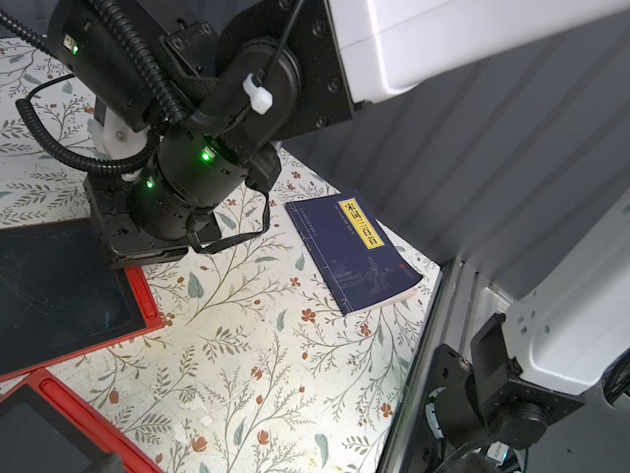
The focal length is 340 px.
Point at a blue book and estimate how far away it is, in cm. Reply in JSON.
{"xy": [351, 255], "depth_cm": 48.2}
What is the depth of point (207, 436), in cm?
29.5
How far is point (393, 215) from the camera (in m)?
0.630
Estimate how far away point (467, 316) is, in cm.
53.0
